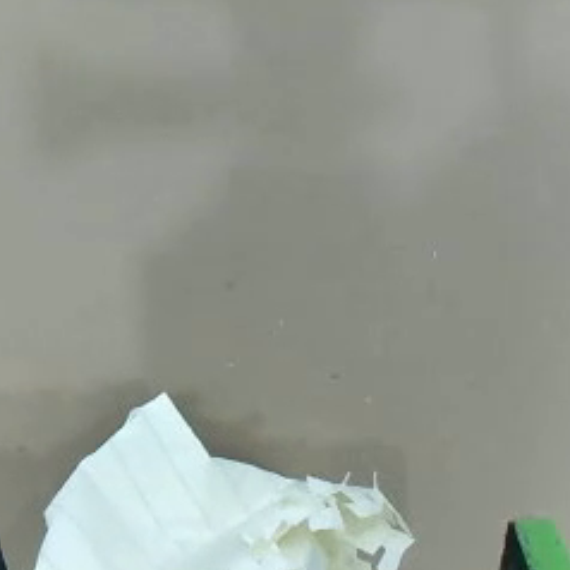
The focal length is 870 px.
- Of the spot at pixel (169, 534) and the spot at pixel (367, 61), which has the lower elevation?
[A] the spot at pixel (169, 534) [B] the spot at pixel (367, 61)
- [B]
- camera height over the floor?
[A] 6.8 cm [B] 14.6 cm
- [B]
